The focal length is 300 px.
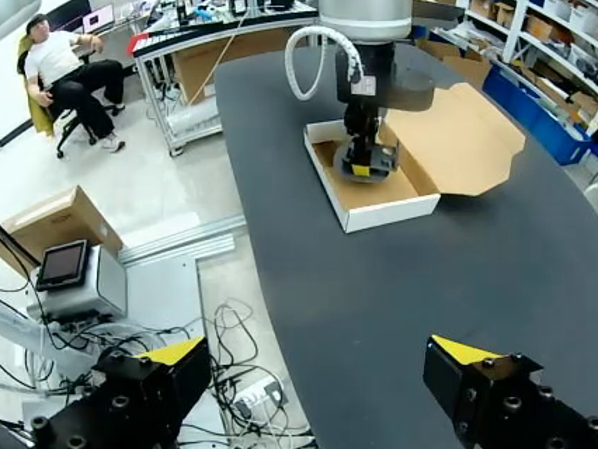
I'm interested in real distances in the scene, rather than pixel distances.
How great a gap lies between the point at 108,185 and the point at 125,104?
1161 millimetres

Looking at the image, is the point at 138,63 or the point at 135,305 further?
the point at 138,63

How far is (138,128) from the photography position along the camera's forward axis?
1965mm

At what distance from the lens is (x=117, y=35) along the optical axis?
77.17 inches

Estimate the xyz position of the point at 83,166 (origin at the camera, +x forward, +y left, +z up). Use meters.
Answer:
(1.777, 1.639, 0.461)

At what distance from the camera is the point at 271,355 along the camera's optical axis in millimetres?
990

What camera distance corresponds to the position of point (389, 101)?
315 millimetres

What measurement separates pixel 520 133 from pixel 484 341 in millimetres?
304

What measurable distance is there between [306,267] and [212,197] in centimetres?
121.4

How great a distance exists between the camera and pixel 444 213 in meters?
0.40

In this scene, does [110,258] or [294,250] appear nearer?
[294,250]

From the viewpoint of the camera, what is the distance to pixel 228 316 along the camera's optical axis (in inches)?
42.88

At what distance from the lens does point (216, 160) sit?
1640 mm

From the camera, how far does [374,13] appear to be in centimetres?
22.5

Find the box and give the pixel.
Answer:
(379,205)

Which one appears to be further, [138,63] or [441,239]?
[138,63]

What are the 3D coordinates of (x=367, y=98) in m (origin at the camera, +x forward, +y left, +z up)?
(0.319, -0.077, 0.149)

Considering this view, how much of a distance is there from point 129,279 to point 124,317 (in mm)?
179
